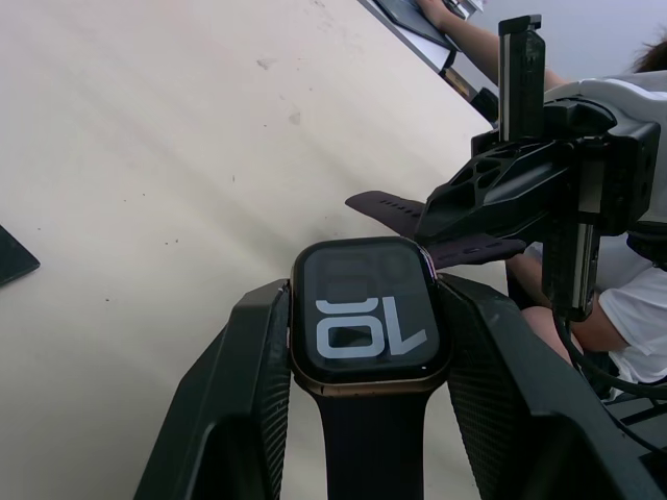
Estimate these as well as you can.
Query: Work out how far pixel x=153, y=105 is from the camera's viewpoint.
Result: 22.6 cm
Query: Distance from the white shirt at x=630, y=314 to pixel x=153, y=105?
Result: 90.7 cm
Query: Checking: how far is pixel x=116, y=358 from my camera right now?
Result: 14.3 cm
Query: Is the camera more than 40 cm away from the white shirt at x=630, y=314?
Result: yes
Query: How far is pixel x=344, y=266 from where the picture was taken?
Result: 10.0 cm
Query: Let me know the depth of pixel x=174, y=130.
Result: 22.4 cm
